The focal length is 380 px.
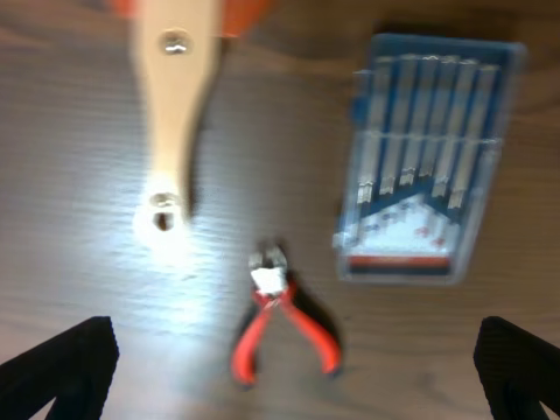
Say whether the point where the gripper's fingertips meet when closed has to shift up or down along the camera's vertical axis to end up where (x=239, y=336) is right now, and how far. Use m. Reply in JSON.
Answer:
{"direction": "down", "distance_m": 0.049}

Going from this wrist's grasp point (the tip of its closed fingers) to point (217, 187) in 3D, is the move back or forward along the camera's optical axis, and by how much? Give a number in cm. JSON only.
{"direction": "forward", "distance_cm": 11.4}

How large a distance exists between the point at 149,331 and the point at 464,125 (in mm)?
226

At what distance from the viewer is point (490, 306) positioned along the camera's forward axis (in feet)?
0.803

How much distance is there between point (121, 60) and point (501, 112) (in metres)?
0.193

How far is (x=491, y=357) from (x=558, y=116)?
171 millimetres

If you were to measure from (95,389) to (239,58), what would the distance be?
0.150m

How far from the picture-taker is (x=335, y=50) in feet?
0.597

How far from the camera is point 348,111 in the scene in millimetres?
194

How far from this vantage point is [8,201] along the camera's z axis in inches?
8.28

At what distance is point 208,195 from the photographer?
21.1cm

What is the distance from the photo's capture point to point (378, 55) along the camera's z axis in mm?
182

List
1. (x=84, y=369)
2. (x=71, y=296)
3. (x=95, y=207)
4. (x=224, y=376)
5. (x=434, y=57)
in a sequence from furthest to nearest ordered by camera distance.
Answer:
(x=224, y=376) > (x=71, y=296) > (x=95, y=207) > (x=434, y=57) > (x=84, y=369)

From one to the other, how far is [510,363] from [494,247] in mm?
170

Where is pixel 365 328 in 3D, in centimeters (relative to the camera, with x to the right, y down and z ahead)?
(5.7, 7.9, 25.0)

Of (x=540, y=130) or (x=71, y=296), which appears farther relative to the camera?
(x=71, y=296)

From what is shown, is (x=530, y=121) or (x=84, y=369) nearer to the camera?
(x=84, y=369)

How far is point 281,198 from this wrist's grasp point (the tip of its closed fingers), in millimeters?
124

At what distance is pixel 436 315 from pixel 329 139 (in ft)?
0.462

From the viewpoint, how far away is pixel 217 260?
0.747 feet

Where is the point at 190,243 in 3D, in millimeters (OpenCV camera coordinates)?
(-52, 19, 223)

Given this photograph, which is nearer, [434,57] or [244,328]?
[434,57]

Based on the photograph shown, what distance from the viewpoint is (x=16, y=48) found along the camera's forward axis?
0.180 metres

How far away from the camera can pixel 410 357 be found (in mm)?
261

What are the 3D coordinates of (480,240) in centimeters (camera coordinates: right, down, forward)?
(12.2, 1.9, 22.5)

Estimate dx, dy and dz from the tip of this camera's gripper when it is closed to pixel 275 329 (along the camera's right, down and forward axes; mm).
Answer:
(-6, 44, 154)

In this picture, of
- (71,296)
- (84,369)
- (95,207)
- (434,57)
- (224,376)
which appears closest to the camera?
(84,369)
